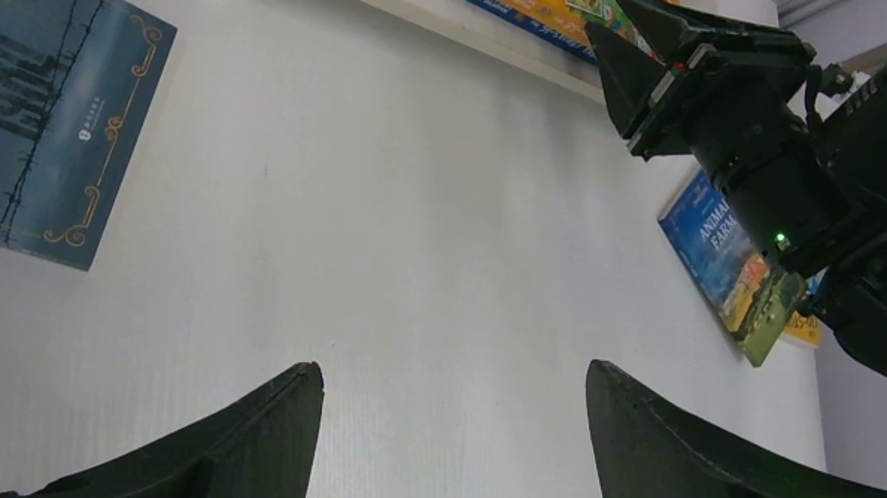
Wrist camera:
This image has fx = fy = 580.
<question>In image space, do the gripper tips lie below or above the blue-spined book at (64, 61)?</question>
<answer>In the photo, the gripper tips are below the blue-spined book at (64, 61).</answer>
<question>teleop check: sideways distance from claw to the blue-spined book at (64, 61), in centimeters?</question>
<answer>19.7 cm left, roughly.</answer>
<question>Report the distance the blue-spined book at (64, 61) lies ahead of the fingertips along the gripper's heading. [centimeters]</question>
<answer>Around 19.7 cm to go.</answer>
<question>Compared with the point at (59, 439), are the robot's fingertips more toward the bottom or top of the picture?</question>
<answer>The robot's fingertips are closer to the top edge than the point at (59, 439).</answer>
